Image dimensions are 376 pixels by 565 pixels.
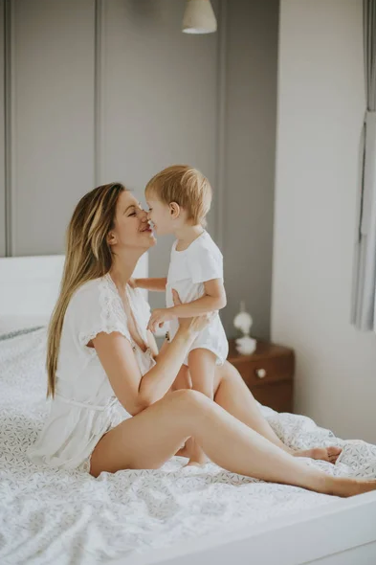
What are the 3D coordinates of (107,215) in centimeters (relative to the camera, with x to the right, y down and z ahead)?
(-23, -19, 222)

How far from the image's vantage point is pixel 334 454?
2181 millimetres

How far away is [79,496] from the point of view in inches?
73.4

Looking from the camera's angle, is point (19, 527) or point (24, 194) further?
point (24, 194)

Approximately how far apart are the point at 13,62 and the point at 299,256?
1.65 m

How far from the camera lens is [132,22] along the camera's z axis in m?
3.43

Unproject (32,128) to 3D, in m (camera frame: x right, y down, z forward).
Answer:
(-0.67, -0.66, 3.24)

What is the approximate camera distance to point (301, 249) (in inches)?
150

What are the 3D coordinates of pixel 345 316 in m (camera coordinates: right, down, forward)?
(0.74, 0.16, 3.58)

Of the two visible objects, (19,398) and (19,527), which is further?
(19,398)

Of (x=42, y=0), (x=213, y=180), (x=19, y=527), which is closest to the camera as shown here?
(x=19, y=527)

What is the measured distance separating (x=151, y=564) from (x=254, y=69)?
2.96m

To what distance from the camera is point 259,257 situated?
13.0 ft

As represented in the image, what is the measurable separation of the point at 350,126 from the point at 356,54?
0.32 metres

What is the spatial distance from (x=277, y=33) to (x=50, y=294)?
179 centimetres

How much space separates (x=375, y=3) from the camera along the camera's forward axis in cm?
318

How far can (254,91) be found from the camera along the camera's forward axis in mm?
3831

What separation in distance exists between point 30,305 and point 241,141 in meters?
1.39

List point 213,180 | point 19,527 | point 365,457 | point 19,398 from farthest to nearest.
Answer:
point 213,180 > point 19,398 > point 365,457 > point 19,527

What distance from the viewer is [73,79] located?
331cm

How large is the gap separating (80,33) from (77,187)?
0.67 metres

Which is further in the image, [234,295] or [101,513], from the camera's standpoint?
[234,295]

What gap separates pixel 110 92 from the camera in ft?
11.2
